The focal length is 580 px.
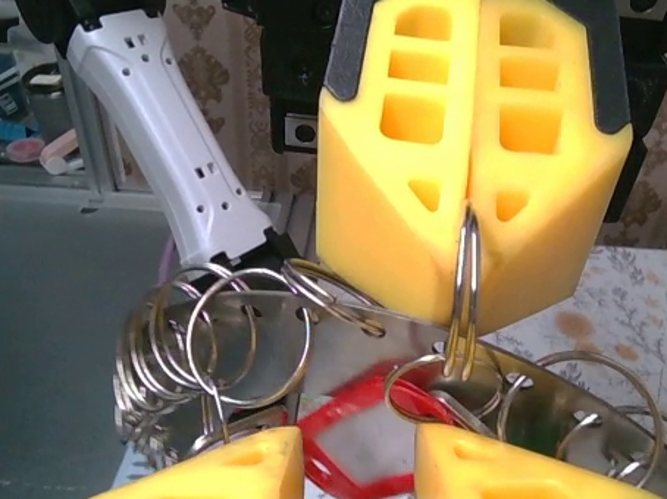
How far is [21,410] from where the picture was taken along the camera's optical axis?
49.3 centimetres

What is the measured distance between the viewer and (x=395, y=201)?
83 mm

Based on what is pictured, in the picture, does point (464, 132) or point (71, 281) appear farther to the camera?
point (71, 281)

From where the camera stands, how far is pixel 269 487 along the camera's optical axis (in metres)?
0.071

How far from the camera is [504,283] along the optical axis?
82mm

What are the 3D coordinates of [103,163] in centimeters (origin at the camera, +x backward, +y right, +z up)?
(-74.5, -29.6, 11.1)

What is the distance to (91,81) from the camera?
0.411 metres

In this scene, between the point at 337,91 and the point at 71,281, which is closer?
the point at 337,91

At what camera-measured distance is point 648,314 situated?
23.72 inches

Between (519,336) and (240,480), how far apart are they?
1.784 ft

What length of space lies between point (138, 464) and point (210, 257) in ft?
0.589

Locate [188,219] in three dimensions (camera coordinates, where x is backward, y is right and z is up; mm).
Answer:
(-413, -103, 22)

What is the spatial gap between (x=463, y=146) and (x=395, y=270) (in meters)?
0.022

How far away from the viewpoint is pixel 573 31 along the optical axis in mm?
101

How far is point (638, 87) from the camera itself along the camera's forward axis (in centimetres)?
13.5

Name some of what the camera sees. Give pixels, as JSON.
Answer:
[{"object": "red tag", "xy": [325, 448]}, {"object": "ring", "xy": [466, 279]}]

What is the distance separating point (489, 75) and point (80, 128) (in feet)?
2.343

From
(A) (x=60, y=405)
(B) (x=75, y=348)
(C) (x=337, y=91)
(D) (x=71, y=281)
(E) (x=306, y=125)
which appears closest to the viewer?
(C) (x=337, y=91)
